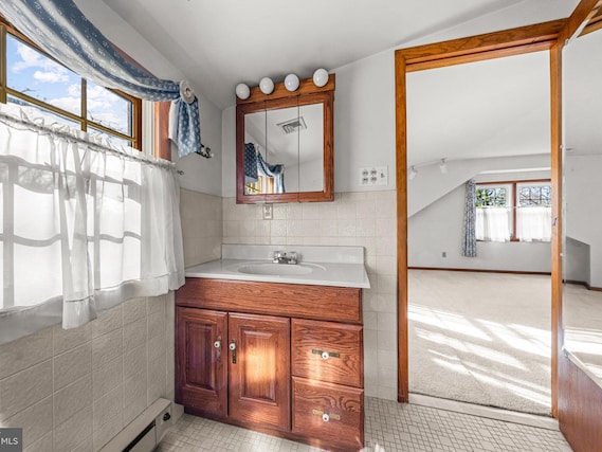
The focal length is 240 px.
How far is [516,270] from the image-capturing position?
4895 mm

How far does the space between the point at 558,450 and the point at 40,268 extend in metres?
2.38

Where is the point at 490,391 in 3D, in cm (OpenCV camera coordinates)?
(126, 110, 172)

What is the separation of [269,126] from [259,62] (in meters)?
0.38

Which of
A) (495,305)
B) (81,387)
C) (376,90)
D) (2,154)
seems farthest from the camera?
(495,305)

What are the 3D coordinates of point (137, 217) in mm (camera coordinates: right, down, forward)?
(-770, -39, 1099)

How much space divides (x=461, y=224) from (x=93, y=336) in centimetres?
602

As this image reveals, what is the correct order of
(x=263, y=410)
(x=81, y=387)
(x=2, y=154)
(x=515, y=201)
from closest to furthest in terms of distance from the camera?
(x=2, y=154)
(x=81, y=387)
(x=263, y=410)
(x=515, y=201)

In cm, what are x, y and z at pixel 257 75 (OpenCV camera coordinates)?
(-31, -104, 167)

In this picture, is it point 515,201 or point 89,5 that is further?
point 515,201

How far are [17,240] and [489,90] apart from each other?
341 cm

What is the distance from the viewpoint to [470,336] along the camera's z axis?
8.20 feet

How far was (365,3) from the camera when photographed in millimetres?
1276

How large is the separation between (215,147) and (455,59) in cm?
171

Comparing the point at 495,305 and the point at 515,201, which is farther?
the point at 515,201

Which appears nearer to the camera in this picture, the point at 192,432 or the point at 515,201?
the point at 192,432

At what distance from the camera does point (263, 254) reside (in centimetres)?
184

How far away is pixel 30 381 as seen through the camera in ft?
2.48

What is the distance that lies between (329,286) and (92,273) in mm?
987

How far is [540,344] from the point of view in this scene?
2.36 meters

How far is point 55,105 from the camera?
88 cm

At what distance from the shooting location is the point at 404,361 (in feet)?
5.34

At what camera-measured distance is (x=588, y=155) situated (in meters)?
1.24
